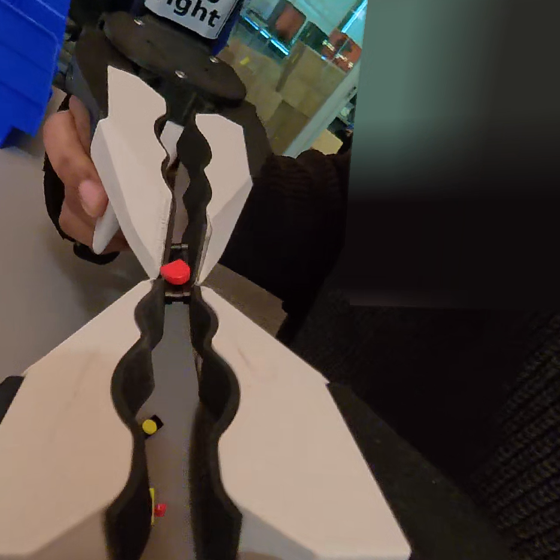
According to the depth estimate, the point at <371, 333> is 0.281 m from the camera.
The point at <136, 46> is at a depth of 0.214 m.
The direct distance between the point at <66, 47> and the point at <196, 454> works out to 2.730 m.
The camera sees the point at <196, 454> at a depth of 0.269 m.
